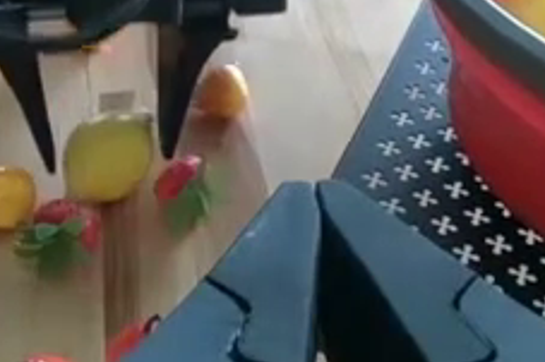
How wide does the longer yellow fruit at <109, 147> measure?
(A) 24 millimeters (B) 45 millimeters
(B) 45 millimeters

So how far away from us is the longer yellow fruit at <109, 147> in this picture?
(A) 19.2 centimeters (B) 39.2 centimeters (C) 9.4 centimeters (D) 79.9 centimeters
(B) 39.2 centimeters

